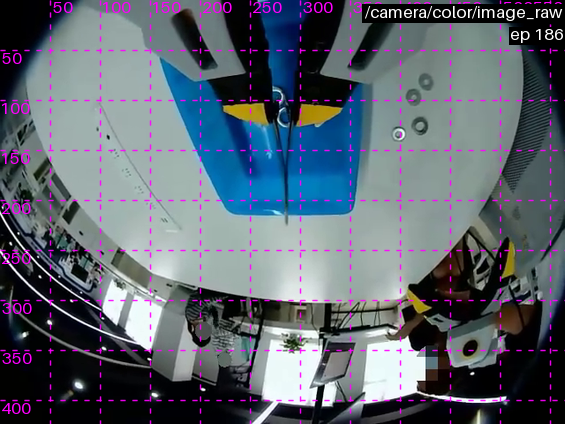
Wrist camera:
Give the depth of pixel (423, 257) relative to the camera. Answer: ~30.1 cm
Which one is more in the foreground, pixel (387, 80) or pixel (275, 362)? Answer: pixel (387, 80)
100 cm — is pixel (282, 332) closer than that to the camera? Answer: nope
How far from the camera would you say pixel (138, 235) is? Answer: ~43.3 cm
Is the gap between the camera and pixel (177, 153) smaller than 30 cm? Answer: yep
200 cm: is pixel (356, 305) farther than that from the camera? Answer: yep
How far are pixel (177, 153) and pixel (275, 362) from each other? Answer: ~443.5 cm
